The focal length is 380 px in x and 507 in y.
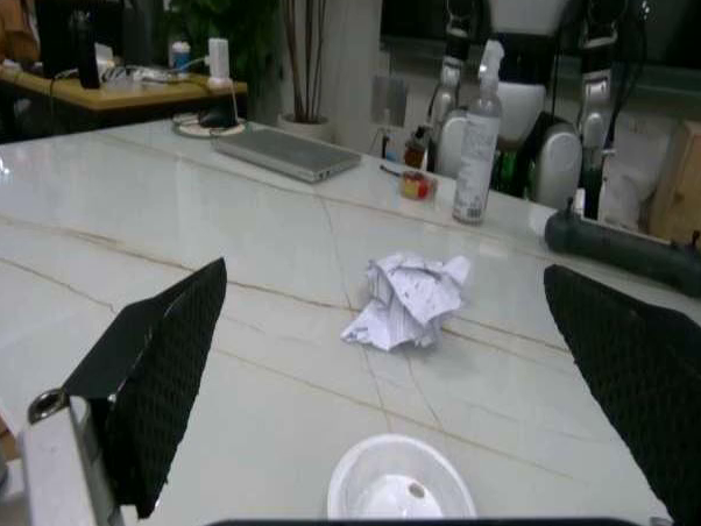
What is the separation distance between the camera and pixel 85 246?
498 millimetres

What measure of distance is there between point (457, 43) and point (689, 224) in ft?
4.502

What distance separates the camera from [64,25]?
1.560 meters

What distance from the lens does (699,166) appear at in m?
1.517

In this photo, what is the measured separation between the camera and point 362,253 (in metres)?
0.536

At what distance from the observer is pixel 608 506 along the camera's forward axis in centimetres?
26.4

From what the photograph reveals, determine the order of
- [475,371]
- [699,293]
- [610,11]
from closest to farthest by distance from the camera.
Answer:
[475,371]
[699,293]
[610,11]

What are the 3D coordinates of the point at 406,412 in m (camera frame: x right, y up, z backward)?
(0.048, -0.095, -0.319)

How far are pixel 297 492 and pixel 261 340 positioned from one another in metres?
0.145

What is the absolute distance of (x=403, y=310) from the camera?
381 millimetres

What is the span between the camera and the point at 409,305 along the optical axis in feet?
1.215

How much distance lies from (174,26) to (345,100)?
1.309 meters

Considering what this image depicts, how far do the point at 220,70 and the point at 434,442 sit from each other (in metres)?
1.900

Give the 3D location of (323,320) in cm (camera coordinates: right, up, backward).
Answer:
(-3.0, -4.7, -41.1)

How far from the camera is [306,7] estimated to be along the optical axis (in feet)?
8.376

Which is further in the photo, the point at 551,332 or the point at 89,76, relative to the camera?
the point at 89,76

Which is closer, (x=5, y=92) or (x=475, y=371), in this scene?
(x=475, y=371)

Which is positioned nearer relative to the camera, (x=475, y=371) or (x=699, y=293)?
(x=475, y=371)

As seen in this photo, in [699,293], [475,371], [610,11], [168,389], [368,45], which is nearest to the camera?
[168,389]

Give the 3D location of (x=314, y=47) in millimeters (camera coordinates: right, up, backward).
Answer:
(-265, 1208, -2806)

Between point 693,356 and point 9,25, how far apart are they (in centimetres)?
267.6

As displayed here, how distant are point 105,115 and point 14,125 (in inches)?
34.68

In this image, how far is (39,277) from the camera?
0.434 m
